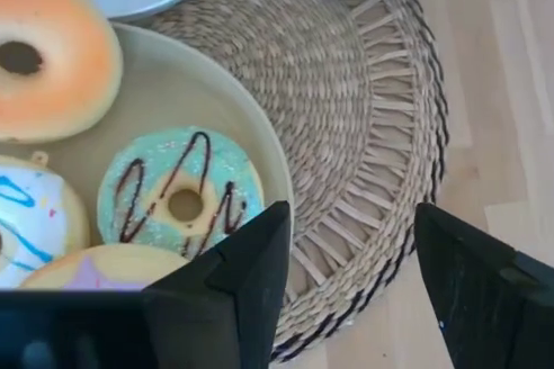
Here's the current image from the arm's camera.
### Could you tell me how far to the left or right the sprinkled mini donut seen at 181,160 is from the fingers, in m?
Left 0.082 metres.

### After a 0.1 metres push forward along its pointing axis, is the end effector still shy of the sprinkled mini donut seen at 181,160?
Nope.

